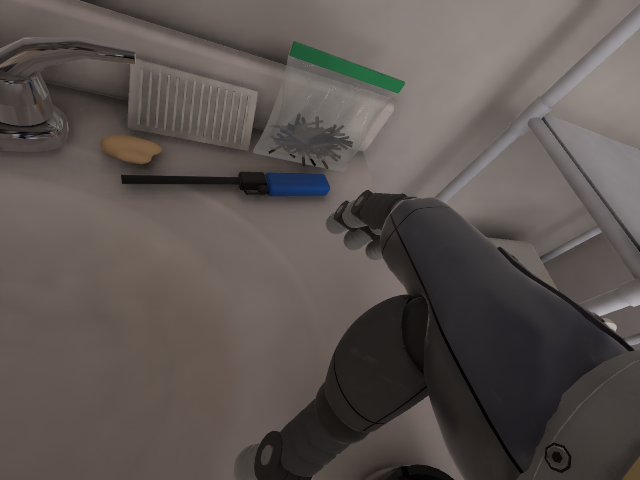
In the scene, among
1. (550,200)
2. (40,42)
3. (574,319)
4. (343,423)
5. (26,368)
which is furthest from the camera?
(550,200)

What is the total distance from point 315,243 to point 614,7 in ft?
1.34

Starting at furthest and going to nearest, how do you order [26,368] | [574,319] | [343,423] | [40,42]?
[26,368] > [40,42] > [343,423] > [574,319]

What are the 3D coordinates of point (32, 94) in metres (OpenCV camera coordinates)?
(-0.207, -0.105, 0.249)

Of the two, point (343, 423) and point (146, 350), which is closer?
point (343, 423)

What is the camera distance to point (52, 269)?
307 millimetres

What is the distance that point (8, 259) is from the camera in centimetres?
29.6

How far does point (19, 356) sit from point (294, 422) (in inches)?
11.54

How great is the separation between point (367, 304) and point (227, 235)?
14.7 centimetres

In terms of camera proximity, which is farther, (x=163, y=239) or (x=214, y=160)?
(x=214, y=160)

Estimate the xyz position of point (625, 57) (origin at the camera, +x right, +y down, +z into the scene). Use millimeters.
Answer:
(381, -228, 431)

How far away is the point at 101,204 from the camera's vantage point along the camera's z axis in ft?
0.93

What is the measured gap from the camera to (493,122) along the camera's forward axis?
488 millimetres

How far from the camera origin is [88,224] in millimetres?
287

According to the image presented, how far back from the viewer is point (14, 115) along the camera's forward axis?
25.0cm

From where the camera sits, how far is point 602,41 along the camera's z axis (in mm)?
333

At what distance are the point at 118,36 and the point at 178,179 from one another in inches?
4.95

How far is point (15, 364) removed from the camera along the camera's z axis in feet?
0.94

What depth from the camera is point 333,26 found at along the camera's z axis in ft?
1.10

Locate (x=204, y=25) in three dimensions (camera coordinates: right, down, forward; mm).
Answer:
(-106, -196, 316)

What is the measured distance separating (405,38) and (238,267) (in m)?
0.29

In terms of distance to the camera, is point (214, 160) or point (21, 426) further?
point (214, 160)

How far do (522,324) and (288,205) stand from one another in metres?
0.30
